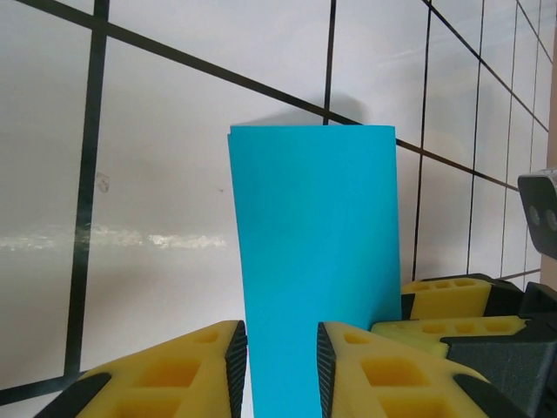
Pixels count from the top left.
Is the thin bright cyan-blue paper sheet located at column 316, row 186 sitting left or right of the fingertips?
Right
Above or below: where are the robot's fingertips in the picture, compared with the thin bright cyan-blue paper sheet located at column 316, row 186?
Below
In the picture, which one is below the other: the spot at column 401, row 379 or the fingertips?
The spot at column 401, row 379
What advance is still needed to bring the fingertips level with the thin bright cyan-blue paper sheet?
Around 7.1 cm
